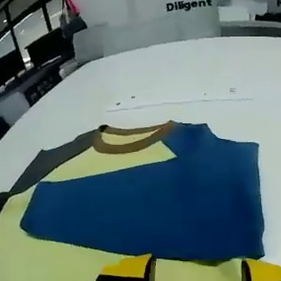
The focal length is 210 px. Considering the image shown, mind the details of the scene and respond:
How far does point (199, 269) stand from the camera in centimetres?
13.5

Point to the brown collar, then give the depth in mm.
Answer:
(132, 133), 323 mm

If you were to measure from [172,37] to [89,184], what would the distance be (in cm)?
91.3

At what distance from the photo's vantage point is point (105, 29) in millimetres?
2043

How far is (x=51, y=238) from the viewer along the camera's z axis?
0.683ft

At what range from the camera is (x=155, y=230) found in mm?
175

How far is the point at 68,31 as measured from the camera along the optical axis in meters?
2.18

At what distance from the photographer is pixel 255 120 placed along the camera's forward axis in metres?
0.27

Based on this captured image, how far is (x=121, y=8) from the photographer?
2.09 m

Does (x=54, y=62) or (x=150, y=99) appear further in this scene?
(x=54, y=62)

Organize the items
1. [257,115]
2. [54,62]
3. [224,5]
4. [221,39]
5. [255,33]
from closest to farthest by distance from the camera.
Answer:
[257,115] < [221,39] < [224,5] < [255,33] < [54,62]

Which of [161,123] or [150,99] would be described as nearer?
[161,123]

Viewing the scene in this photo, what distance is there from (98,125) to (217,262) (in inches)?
12.63

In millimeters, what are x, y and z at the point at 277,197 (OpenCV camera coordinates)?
(130, 54, 163)

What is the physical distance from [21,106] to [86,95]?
178.1cm

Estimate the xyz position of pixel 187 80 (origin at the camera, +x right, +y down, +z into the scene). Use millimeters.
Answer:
(101, -137, 446)

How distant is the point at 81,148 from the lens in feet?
1.10

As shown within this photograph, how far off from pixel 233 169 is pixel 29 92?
2.22 m
